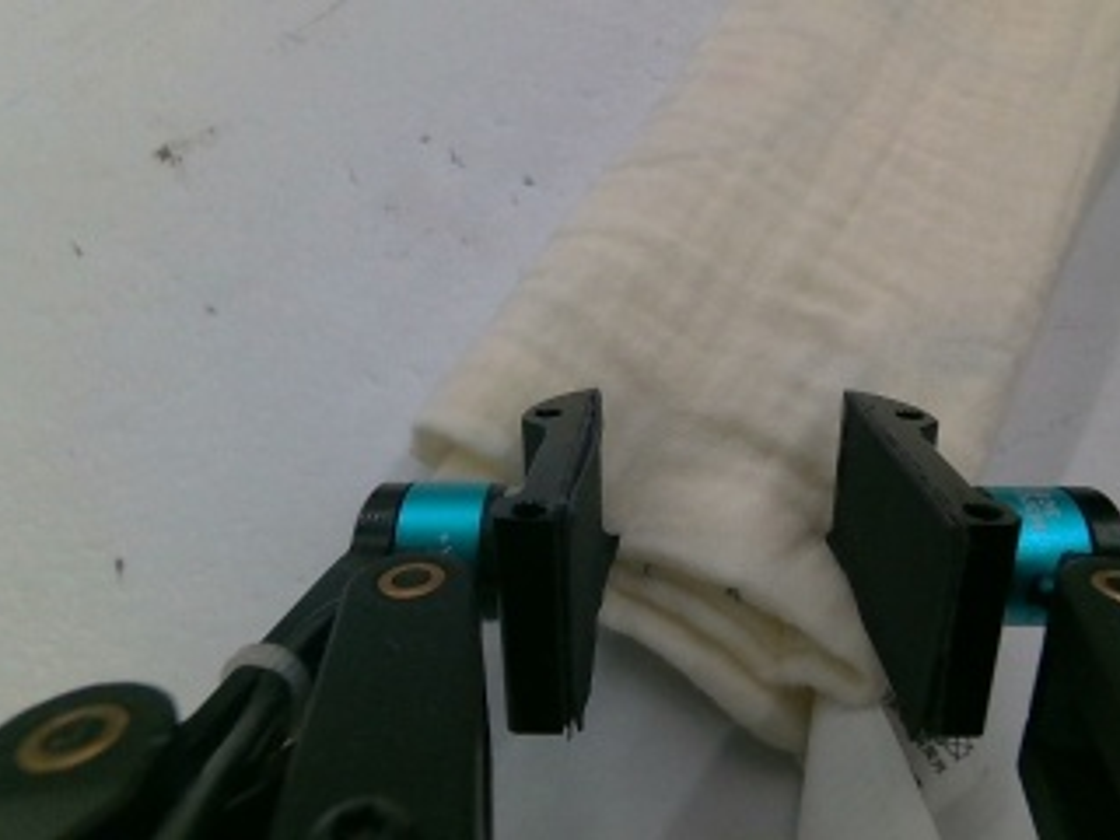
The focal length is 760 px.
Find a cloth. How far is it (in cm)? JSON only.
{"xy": [810, 253], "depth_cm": 13.3}
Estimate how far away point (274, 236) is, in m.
0.14
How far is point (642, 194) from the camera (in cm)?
13.6
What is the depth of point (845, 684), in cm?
8.7
